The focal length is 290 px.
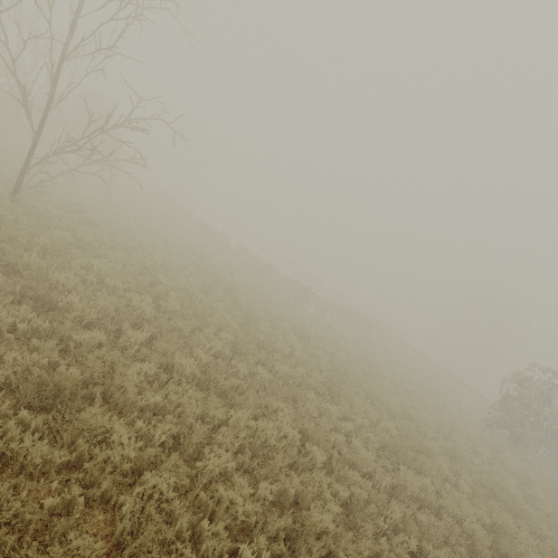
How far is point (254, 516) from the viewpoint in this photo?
14.4 feet

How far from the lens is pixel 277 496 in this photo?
207 inches

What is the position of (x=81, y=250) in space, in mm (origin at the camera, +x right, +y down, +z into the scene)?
(-6885, -1000, 10055)

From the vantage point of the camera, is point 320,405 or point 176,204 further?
point 176,204

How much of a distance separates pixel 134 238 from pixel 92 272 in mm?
6475

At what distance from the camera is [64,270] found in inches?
310

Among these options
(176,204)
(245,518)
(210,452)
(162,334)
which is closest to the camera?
(245,518)

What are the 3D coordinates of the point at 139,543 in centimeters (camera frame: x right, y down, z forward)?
(-157, 298, 322)

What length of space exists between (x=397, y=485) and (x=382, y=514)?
1.67 m

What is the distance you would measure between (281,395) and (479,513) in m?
6.54

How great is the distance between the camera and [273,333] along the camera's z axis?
13.0m

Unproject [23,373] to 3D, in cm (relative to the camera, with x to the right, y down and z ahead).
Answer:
(-415, 153, 466)

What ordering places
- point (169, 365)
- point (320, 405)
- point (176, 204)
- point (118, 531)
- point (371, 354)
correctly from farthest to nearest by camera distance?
point (176, 204) > point (371, 354) > point (320, 405) > point (169, 365) > point (118, 531)

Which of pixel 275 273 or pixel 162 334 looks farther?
pixel 275 273

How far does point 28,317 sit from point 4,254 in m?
2.58

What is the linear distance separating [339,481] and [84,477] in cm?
512

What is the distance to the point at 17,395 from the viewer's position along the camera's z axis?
425 centimetres

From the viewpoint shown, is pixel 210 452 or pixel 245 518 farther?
pixel 210 452

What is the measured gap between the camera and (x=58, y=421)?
13.2 feet

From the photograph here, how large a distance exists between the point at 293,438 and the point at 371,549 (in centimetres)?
240

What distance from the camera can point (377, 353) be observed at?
2287 cm
